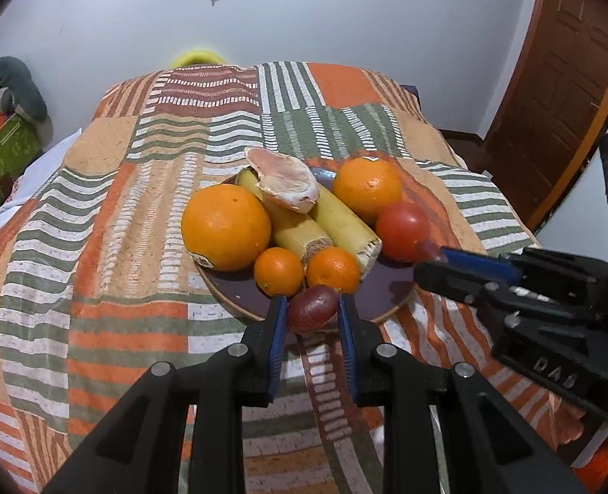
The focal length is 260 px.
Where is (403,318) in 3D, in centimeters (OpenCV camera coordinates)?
(7.5, 5.6, 18.3)

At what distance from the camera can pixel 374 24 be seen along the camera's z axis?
2.963 ft

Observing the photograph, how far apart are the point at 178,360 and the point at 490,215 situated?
1.217 ft

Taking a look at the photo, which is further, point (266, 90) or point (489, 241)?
point (266, 90)

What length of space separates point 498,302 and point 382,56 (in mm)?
1479

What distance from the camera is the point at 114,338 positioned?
141mm

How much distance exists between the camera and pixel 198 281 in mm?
185

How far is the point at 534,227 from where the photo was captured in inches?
35.06

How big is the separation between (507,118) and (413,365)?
7.259ft

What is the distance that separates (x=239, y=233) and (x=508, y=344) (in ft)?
0.497

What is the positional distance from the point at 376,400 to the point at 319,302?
5.6 cm

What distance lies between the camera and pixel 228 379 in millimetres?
67

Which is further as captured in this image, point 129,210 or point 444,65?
point 444,65

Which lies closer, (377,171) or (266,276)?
(266,276)

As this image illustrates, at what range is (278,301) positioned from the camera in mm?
114

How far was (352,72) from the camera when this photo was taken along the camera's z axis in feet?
1.433

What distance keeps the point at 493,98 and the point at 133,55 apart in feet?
7.854

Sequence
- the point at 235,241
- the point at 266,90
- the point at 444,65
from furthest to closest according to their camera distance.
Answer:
the point at 444,65
the point at 266,90
the point at 235,241

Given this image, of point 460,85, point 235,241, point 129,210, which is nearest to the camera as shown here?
point 235,241

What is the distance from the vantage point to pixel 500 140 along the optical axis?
57.72 inches

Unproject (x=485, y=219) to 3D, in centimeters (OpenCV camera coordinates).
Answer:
(22.8, -3.2, 26.8)

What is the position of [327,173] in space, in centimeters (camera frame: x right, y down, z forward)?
(2.4, -7.7, 26.4)

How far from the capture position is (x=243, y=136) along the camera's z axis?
0.313m
